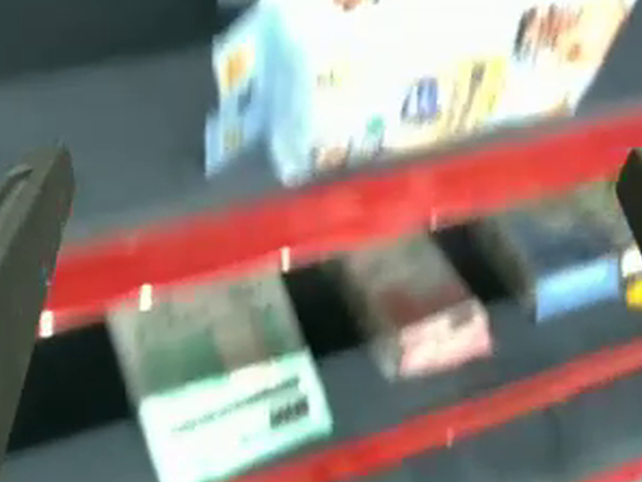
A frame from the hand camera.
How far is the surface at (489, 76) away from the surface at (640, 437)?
101.3 cm
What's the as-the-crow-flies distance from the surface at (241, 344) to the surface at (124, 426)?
15.2 cm
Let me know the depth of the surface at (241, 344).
70.1 cm
